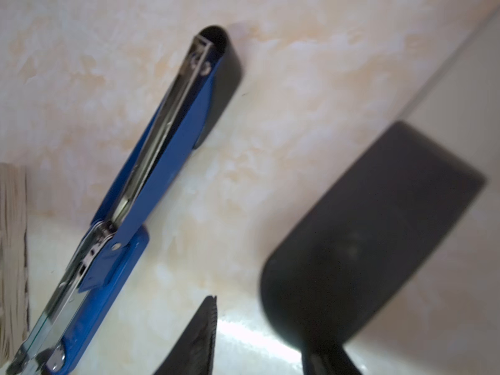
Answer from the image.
### In the gripper's frame of reference, is the blue stapler up or down from the jaws' axis, and how much?
Up: 8.1 centimetres.

### tcp to the blue stapler along the approach axis, how far
6.9 centimetres.

### how far is the blue stapler off the gripper centerline, left or right?
Left: 2.9 centimetres.

